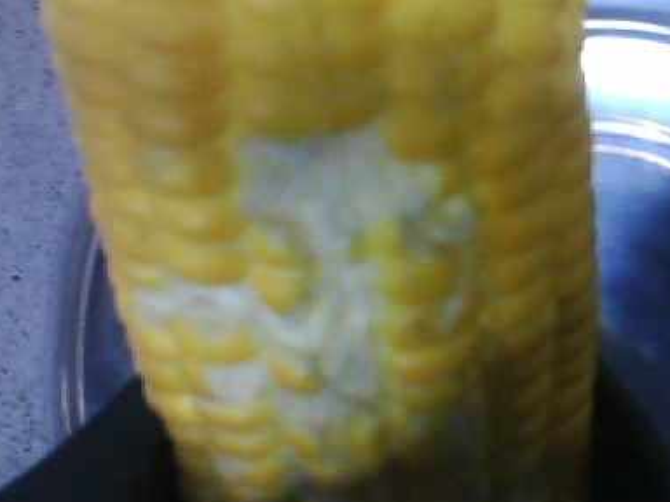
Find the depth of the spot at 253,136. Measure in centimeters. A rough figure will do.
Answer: Somewhere near 7cm.
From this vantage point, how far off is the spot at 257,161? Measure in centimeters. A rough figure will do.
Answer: Close to 7cm.
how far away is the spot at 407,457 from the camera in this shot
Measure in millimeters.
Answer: That's 84mm.
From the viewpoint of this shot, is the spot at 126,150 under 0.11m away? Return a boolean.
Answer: true
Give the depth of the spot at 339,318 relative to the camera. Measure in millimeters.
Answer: Depth: 77mm.
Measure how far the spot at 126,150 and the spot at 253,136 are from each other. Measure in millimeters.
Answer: Close to 12mm.
